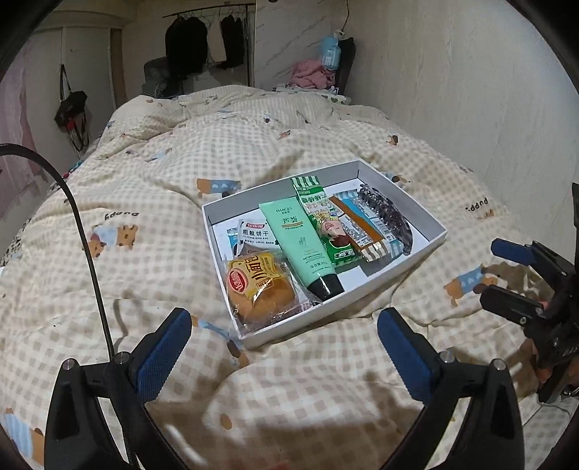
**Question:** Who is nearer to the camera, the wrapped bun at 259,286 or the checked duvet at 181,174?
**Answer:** The wrapped bun is nearer.

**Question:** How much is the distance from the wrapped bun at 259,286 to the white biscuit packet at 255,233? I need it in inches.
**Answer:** Approximately 3.6 in.

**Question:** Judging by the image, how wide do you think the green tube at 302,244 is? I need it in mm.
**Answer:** I'd estimate 42 mm.

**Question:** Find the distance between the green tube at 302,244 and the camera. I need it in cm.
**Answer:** Its depth is about 23.5 cm.

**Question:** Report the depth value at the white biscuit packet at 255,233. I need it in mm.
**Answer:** 254 mm or so.

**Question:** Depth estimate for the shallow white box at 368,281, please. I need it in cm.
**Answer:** Close to 19.3 cm.

